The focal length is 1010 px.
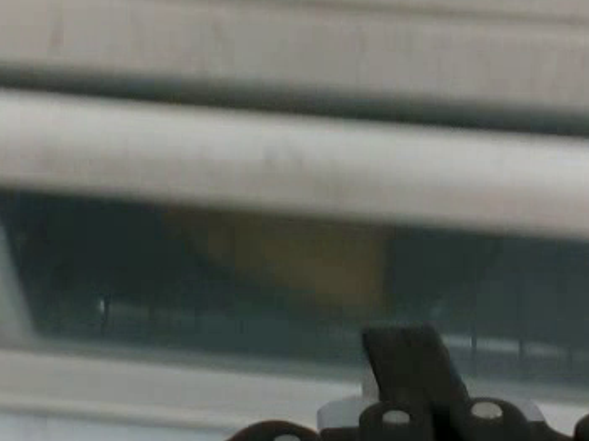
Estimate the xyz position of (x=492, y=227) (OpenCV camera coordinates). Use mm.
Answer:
(55, 2, 287)

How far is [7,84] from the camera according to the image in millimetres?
311

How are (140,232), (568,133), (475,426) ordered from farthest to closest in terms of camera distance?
1. (140,232)
2. (568,133)
3. (475,426)

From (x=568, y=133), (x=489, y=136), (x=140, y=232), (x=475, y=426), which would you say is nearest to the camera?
(x=475, y=426)

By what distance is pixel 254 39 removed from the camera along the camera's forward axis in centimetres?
29.2

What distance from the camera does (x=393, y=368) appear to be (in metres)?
0.17

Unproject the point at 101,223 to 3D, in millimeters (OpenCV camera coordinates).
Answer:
(-82, 1, 425)

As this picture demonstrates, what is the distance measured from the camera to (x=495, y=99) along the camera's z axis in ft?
1.00

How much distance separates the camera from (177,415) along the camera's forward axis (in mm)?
516

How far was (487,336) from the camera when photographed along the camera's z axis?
1.715ft

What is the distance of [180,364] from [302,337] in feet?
0.20

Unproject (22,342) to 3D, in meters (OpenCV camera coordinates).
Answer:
(-0.128, 0.058, 0.471)

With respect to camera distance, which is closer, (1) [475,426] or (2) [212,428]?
(1) [475,426]

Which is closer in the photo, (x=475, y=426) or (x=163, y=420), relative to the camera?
(x=475, y=426)

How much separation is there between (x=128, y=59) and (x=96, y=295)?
0.18 metres

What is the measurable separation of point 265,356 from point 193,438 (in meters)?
0.08

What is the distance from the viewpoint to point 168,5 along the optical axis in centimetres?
28.6

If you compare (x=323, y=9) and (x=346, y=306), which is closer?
(x=323, y=9)

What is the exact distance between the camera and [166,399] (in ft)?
1.67

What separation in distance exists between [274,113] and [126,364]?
215 millimetres

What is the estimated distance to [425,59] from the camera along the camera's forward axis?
11.60 inches

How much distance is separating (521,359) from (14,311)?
10.23 inches

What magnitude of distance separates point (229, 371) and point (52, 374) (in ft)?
0.29
